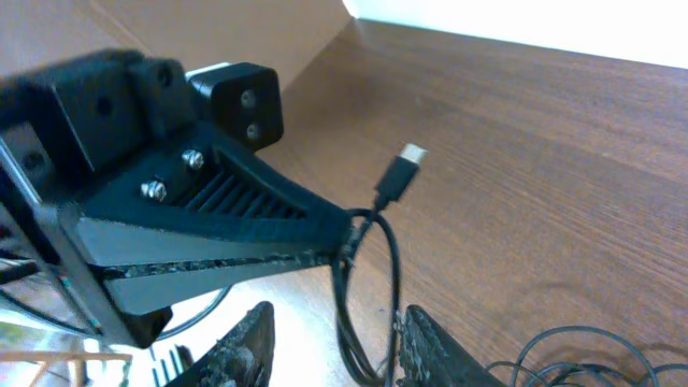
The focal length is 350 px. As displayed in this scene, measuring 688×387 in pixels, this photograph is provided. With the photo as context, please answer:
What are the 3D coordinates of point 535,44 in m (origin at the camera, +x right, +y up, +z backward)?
(0.304, 0.232, -0.540)

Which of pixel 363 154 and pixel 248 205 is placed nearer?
pixel 248 205

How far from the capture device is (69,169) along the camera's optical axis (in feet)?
0.364

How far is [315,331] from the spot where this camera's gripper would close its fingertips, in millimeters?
412

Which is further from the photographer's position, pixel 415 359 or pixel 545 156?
pixel 545 156

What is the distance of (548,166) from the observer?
1.416 feet

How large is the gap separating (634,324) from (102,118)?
16.80 inches

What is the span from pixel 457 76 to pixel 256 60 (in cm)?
44.7

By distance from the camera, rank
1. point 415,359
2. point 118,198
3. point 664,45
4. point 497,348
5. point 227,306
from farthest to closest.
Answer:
1. point 227,306
2. point 664,45
3. point 497,348
4. point 118,198
5. point 415,359

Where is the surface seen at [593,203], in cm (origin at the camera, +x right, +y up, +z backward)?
(28.1, -1.2, -38.4)

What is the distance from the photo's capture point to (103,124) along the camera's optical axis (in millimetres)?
114

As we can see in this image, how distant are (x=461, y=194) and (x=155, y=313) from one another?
16.24 inches

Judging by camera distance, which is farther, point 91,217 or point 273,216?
point 273,216

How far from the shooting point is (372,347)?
1.389 ft

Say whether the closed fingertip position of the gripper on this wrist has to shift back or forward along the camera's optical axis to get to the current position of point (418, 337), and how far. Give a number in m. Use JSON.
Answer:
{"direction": "back", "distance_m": 0.020}

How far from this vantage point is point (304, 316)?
0.495 m

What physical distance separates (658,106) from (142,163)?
20.87 inches

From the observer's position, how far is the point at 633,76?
43.7 cm

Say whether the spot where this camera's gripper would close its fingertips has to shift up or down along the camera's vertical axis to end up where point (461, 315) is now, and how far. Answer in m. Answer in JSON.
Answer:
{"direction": "down", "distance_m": 0.103}

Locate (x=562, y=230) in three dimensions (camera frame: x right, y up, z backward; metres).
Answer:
(0.247, -0.042, -0.386)

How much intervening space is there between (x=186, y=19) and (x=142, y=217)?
715 mm

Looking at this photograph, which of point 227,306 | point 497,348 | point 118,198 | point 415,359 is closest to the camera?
point 415,359

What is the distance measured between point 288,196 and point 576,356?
34.9cm

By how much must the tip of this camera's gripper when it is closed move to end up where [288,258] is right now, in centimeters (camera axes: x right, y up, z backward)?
(-1.7, 1.4, -1.7)

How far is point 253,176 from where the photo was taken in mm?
127

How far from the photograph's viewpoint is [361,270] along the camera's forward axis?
48.9cm

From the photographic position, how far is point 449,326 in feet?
1.292
